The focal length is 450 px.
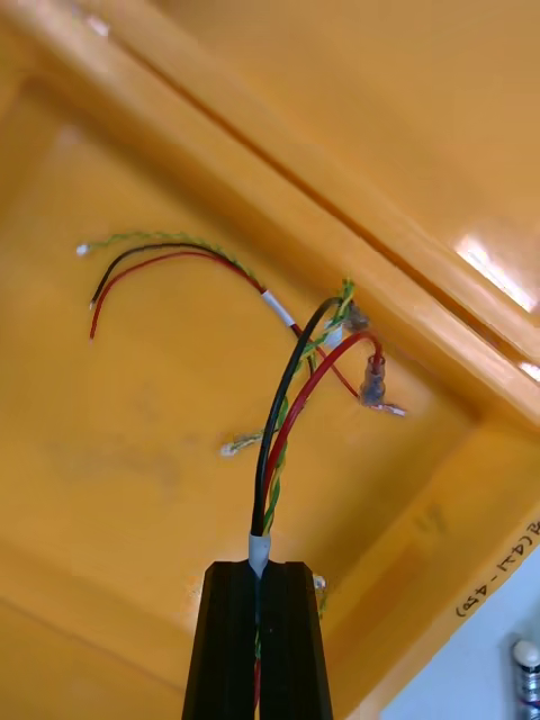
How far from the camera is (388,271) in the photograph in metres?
0.176

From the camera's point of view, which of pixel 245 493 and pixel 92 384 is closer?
pixel 92 384

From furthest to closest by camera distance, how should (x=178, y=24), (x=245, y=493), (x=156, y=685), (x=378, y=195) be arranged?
(x=156, y=685)
(x=245, y=493)
(x=178, y=24)
(x=378, y=195)

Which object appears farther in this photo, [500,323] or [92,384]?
[92,384]

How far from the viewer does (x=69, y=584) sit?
270 millimetres

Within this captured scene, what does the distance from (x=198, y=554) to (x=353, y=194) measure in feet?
0.733

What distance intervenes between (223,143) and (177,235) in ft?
0.244

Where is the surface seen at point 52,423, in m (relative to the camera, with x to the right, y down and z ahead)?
(-0.115, 0.036, 0.245)

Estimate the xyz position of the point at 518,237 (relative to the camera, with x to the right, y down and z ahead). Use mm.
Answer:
(143, -67, 243)

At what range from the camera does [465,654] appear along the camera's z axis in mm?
313

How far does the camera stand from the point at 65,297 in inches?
9.04

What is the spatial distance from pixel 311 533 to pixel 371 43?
0.272 m

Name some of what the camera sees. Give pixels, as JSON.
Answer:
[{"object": "cable", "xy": [280, 428]}]

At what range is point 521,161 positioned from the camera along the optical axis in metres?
0.233

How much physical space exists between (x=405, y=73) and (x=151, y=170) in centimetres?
13.5

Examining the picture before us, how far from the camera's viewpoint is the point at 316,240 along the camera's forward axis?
17.1 centimetres

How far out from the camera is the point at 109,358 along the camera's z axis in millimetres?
239

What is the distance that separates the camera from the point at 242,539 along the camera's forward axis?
10.76 inches
